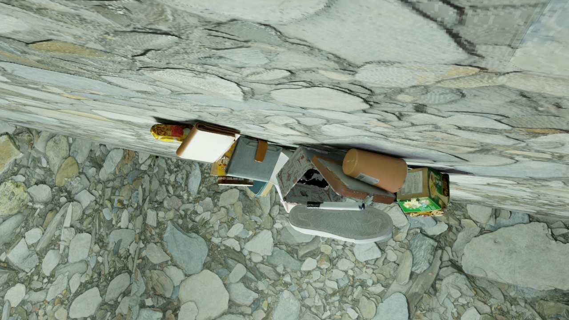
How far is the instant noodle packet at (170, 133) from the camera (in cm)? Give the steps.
Edges: (150, 130), (189, 133)
True size across the line of sight ~ 9.4 cm
Size in the image = sqrt((189 - 150)**2 + (133 - 130)**2) = 39 px
Focal length ~ 410 px
Depth = focal length * true size / size in the image = 410 * 9.4 / 39 = 98.8 cm
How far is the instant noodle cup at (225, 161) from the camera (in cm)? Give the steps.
Edges: (234, 142), (234, 186)
True size across the line of sight ~ 11.4 cm
Size in the image = 186 - 142 = 44 px
Depth = focal length * true size / size in the image = 410 * 11.4 / 44 = 106.2 cm
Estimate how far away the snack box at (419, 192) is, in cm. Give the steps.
Edges: (396, 193), (449, 193)
True size across the line of sight ~ 13.4 cm
Size in the image = 449 - 396 = 53 px
Depth = focal length * true size / size in the image = 410 * 13.4 / 53 = 103.7 cm
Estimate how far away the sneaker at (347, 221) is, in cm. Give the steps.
Edges: (289, 221), (393, 224)
True size across the line of sight ~ 24.8 cm
Size in the image = sqrt((393 - 289)**2 + (224 - 221)**2) = 104 px
Depth = focal length * true size / size in the image = 410 * 24.8 / 104 = 97.8 cm
